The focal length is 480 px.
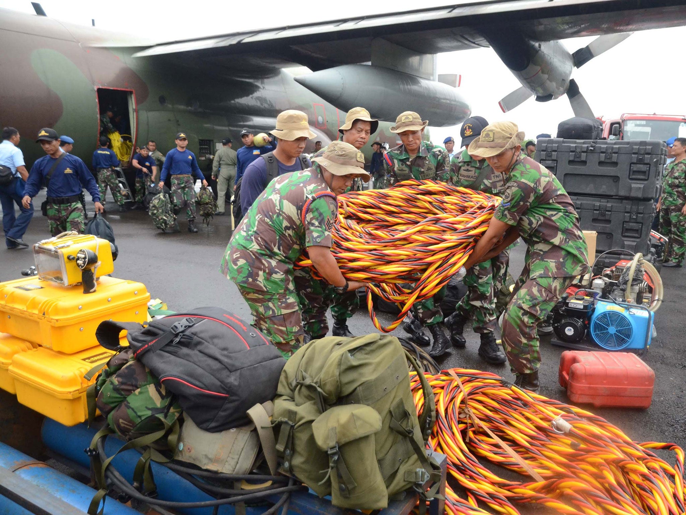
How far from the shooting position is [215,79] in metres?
12.0

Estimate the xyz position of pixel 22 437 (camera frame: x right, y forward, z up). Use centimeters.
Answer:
(-171, 254, -96)

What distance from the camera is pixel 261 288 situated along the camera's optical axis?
114 inches

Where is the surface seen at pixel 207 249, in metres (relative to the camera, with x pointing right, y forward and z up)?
(-2.32, 8.14, 0.14)

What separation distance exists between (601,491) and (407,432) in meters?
1.08

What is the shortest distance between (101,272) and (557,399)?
309cm

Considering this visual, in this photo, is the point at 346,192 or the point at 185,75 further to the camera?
the point at 185,75

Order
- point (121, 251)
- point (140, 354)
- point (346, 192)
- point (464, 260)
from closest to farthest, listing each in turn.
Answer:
1. point (140, 354)
2. point (464, 260)
3. point (346, 192)
4. point (121, 251)

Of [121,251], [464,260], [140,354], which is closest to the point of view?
[140,354]

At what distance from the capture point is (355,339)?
67.5 inches

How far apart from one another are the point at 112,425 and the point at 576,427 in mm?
2171

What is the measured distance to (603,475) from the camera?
2.11 m

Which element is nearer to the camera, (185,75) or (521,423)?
(521,423)

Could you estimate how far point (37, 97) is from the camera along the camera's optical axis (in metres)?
8.84

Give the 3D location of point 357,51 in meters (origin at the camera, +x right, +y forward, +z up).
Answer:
(0.35, 11.70, 5.05)

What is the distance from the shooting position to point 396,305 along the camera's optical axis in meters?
5.11

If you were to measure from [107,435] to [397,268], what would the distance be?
5.60ft

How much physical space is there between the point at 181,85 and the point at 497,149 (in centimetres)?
1020

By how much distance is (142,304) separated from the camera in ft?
8.63

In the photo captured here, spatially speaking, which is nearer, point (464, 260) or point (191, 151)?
point (464, 260)

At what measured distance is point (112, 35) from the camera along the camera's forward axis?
10633mm

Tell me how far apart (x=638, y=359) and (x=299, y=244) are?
2.49m

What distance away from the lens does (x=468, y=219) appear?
3.16 m
